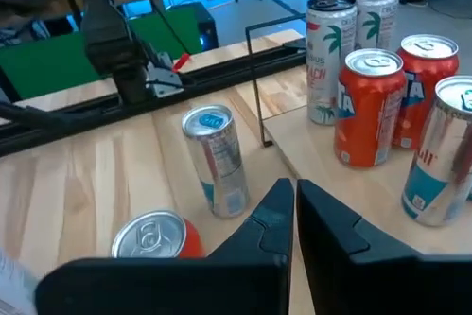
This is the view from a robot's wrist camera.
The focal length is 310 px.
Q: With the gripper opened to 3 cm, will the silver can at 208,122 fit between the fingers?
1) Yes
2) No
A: 2
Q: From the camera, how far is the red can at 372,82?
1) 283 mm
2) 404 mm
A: 1
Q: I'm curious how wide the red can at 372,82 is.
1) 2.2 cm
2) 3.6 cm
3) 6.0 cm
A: 3
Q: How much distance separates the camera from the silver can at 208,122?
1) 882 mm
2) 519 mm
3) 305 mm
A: 3
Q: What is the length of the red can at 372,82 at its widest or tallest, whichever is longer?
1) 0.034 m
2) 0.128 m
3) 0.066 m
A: 2
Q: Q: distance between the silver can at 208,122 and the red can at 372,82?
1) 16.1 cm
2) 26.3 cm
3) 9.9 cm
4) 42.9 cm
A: 1
